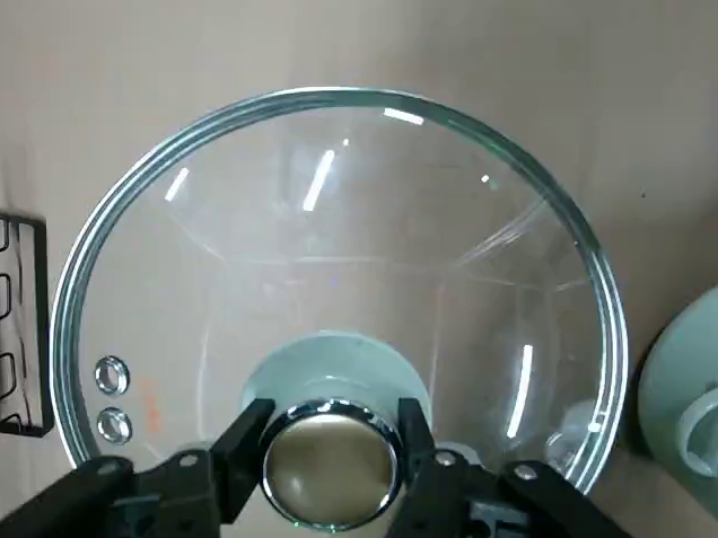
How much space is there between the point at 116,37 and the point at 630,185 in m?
0.454

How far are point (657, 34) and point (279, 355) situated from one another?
1.320 feet

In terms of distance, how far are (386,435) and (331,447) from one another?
1.7 centimetres

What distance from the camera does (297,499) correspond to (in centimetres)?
12.8

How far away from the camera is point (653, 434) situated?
1.274ft

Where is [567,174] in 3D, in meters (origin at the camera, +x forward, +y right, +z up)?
(0.384, 0.183, 0.083)

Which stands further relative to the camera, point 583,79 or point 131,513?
point 583,79

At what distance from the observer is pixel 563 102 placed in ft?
1.209

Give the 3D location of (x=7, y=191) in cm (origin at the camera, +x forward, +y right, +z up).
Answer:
(39.1, -31.5, 7.0)

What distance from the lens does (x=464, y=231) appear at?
1.149 feet

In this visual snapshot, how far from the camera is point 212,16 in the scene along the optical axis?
0.354 meters

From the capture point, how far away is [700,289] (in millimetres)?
410

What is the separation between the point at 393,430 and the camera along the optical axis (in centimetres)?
12.7

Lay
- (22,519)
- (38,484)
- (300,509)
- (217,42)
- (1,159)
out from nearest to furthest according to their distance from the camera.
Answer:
(22,519) → (300,509) → (217,42) → (1,159) → (38,484)

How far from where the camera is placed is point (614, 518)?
48.0cm

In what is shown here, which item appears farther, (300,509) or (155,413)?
(155,413)

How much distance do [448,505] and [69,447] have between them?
0.169m
